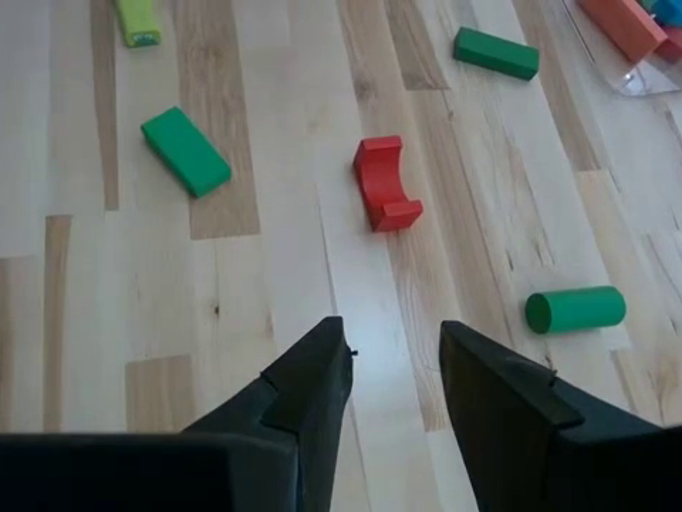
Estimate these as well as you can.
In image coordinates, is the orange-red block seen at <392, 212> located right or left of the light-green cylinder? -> left
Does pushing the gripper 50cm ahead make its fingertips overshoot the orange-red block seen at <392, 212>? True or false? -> true
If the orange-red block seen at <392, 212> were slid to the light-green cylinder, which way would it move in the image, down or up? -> down
